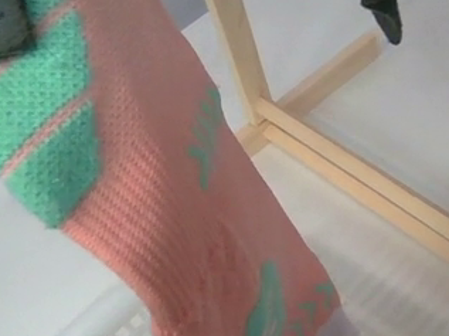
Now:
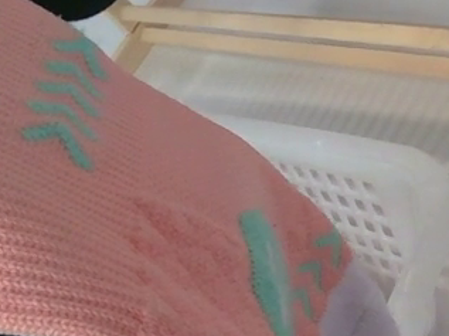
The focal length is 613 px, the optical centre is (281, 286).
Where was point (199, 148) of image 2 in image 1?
moved
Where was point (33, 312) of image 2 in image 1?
moved
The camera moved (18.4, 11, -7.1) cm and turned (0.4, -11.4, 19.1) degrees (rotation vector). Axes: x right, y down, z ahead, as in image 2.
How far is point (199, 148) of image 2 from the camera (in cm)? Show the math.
Match in image 1: it moved, so can't triangulate
Depth by eye ≈ 12.1 cm
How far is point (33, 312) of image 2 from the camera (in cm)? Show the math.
Match in image 1: it moved, so can't triangulate
Depth by eye ≈ 7.9 cm
